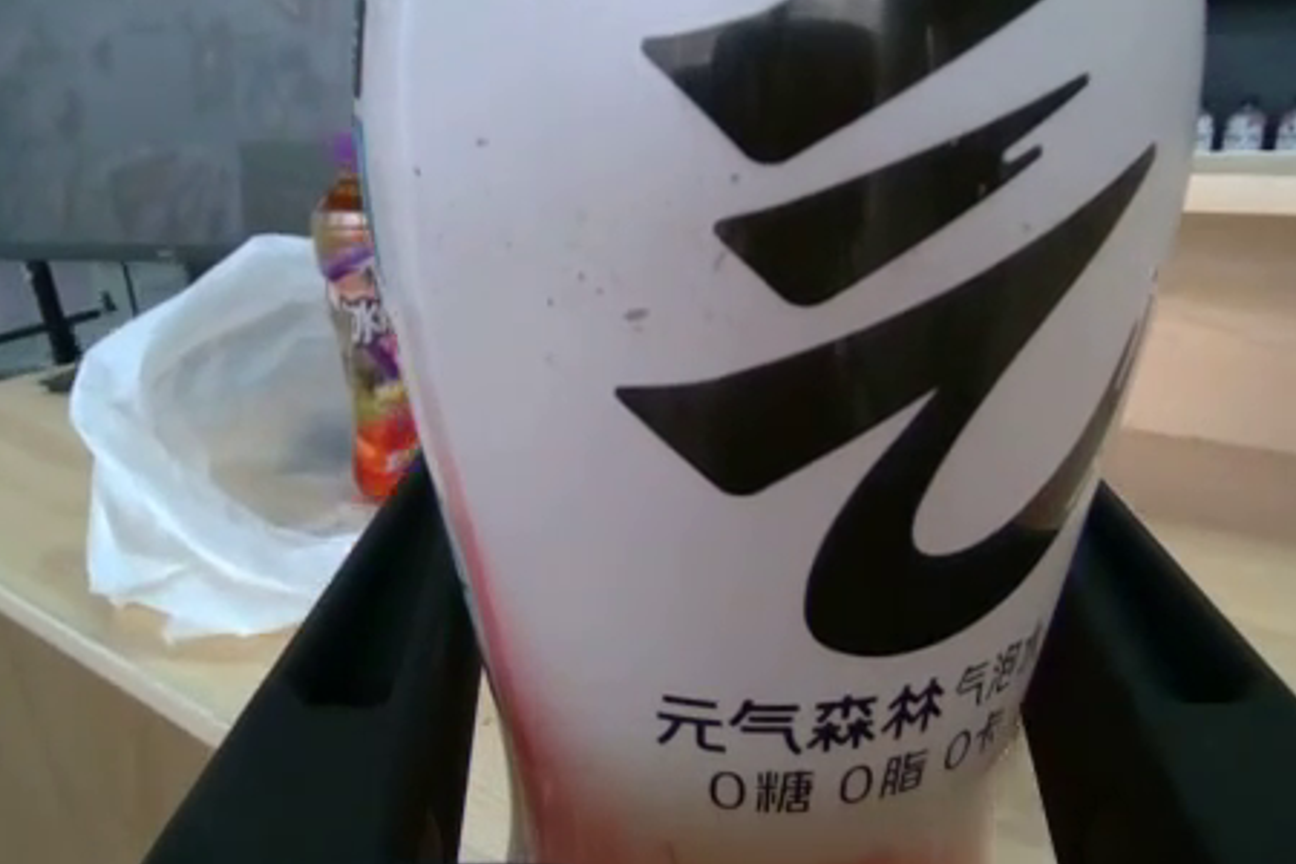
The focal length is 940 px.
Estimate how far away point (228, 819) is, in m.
0.070
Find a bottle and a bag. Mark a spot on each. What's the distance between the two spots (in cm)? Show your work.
Bottle: at (761, 522), depth ≈ 6.9 cm
Bag: at (208, 390), depth ≈ 59.2 cm
Difference in the image plane ≈ 30.5 cm
Depth difference = 59.2 - 6.9 = 52.3 cm
Distance = √(difference in the image plane² + depth difference²) = √(30.5² + 52.3²) = 60.5 cm
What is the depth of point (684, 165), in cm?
5.8
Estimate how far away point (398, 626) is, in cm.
9.3
